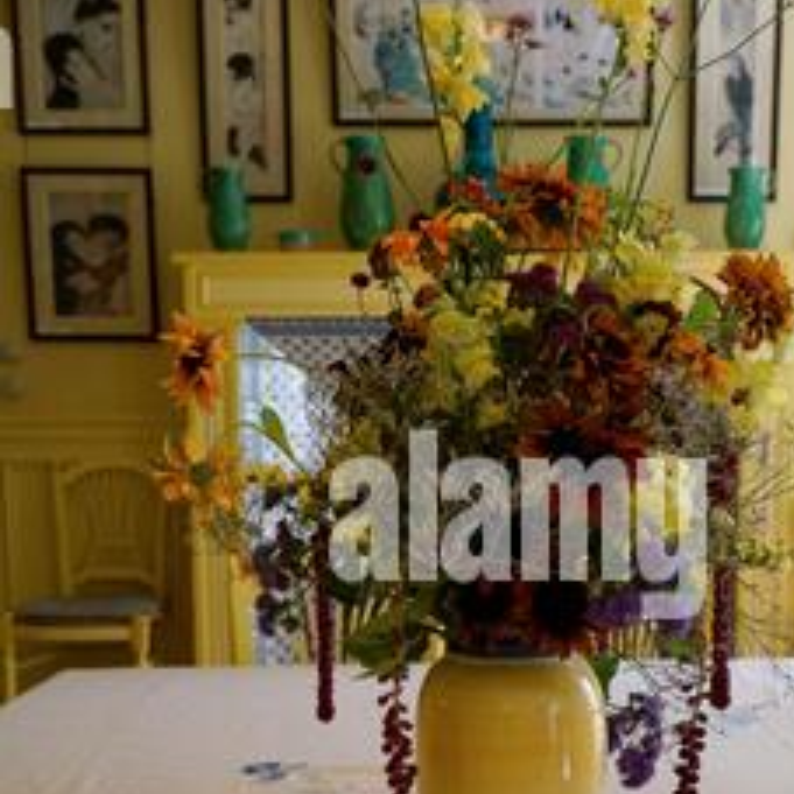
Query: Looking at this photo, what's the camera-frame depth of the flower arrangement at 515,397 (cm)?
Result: Approximately 150.2 cm.
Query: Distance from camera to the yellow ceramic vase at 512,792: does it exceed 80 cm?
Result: yes
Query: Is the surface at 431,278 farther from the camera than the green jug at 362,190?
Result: no
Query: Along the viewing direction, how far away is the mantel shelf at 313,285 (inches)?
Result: The depth is 156.0 in.
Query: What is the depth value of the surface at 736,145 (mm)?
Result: Approximately 4315 mm.
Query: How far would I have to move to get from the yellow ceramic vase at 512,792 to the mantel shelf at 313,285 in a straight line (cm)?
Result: Best guess: 256.4 cm.
